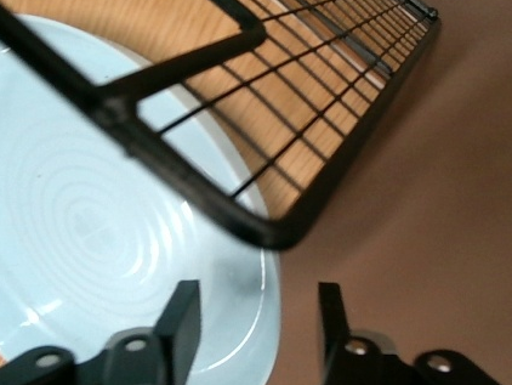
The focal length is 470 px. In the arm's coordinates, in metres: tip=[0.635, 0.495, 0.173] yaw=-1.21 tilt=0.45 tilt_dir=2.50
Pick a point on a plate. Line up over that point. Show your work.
Plate: pixel (58, 243)
Going straight down, the gripper lands at: (265, 302)
Offset right in the image ≈ -0.107 m
Offset up in the image ≈ -0.004 m
Image right, in the arm's axes = (cos(yaw), sin(yaw)) = (cos(-1.21), sin(-1.21)) = (0.353, -0.936)
Image up, in the arm's axes = (-sin(yaw), cos(yaw)) = (0.936, 0.353)
Move = offset right * image right + offset up * image up = -0.107 * (0.353, -0.936) + (-0.004) * (0.936, 0.353) = (-0.042, 0.099) m
Target = tip + move = (0.635, 0.495) + (-0.042, 0.099) = (0.593, 0.594) m
Length of the move = sqrt((-0.042)^2 + 0.099^2) = 0.108 m
Lined up to begin with (within 0.02 m)? 0.108 >= 0.02, so no
